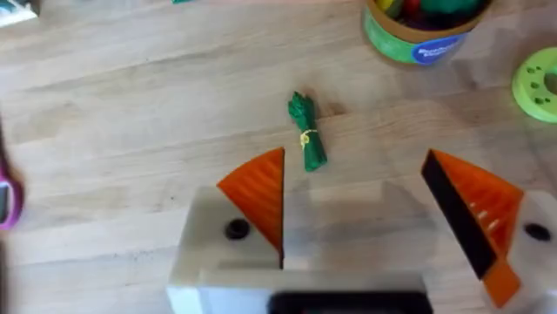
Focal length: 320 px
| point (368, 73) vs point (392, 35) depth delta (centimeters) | 7.2 |
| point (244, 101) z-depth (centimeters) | 47.6 |
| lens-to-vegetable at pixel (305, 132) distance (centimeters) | 41.7 |
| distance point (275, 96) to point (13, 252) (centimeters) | 44.3 |
